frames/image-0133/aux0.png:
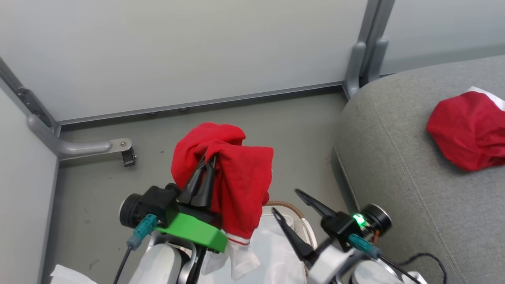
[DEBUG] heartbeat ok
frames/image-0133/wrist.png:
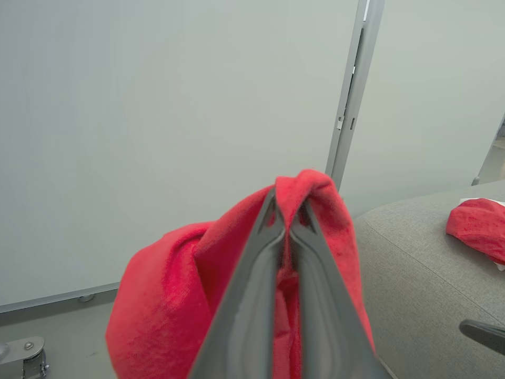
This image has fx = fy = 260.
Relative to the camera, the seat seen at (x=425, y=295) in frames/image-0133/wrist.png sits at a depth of 0.39 m.
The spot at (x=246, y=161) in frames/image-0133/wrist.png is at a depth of 0.66 m.
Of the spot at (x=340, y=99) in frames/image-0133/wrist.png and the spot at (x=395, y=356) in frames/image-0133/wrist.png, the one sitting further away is the spot at (x=340, y=99) in frames/image-0133/wrist.png.
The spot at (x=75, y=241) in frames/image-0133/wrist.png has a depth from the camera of 0.58 m.
